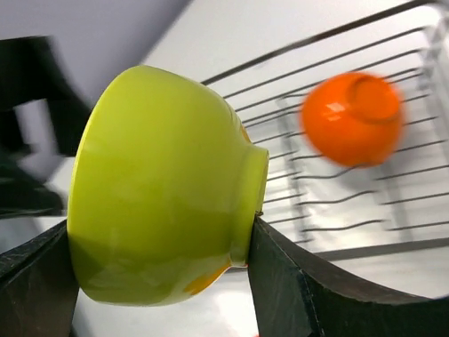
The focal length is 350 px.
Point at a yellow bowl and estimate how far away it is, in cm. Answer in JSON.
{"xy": [167, 189], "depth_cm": 11.7}
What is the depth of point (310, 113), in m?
0.390
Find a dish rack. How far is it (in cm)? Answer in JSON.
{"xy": [393, 207], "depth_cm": 40.4}
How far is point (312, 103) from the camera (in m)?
0.391
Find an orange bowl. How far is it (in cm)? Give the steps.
Location: (351, 115)
Edges: (352, 72), (352, 165)
Size in the image = 165 − 72 = 93 px
Physical size ≈ 10.0 cm
Distance = focal length × physical size / size in the image = 350 × 10.0 / 93 = 37.6 cm
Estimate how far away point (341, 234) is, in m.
0.427
